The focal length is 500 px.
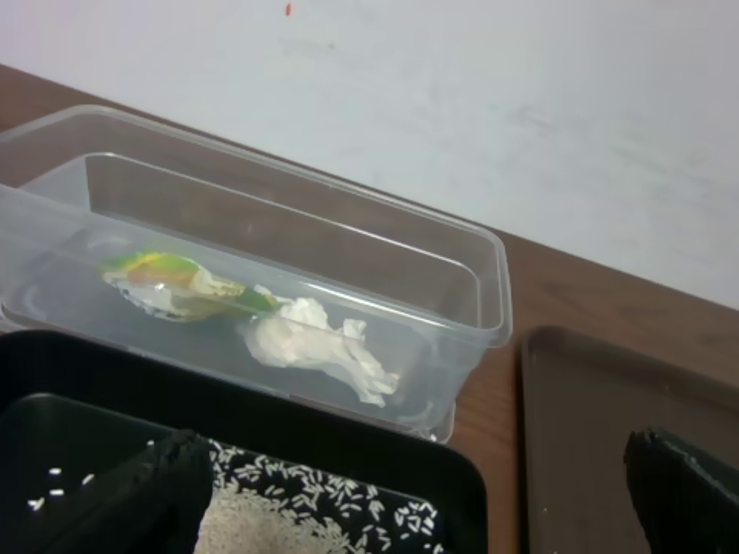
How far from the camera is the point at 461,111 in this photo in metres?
0.56

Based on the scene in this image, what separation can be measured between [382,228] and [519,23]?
29.3 centimetres

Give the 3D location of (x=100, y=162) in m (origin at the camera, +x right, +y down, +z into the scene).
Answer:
(-0.194, -0.083, 0.381)

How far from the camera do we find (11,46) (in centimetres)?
61.1

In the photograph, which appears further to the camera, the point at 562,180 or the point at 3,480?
the point at 562,180

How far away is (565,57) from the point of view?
1.692 feet

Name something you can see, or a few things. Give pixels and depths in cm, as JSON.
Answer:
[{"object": "white wall", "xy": [613, 123], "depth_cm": 53.9}]

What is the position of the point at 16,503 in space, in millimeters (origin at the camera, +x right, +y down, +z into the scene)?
(-162, 105, 246)

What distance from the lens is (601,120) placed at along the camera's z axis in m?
0.54

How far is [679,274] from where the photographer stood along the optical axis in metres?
0.61

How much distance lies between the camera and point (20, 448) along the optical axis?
266 mm

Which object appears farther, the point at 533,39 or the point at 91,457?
the point at 533,39

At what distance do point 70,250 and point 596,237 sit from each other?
1.818ft

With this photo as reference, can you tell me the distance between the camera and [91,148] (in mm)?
375

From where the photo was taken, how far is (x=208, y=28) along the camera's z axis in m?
0.56

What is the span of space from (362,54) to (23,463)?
18.61 inches

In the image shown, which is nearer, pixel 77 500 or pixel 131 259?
pixel 77 500

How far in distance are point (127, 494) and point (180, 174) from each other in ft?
1.16
